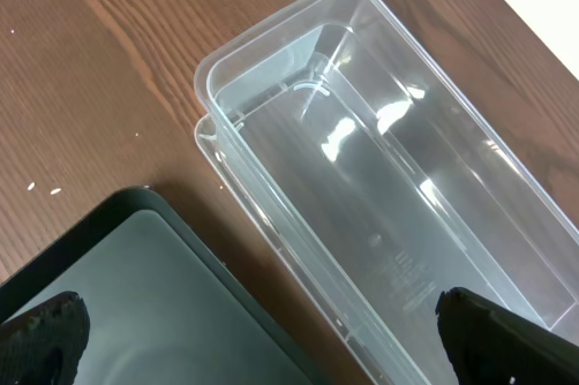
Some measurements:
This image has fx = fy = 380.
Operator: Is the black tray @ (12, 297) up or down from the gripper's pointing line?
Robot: In the gripper frame, the vertical direction toward the black tray @ (12, 297) is down.
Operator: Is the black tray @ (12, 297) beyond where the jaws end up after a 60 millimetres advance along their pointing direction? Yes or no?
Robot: yes
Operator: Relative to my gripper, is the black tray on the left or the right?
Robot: To center on the black tray, the arm must translate left.
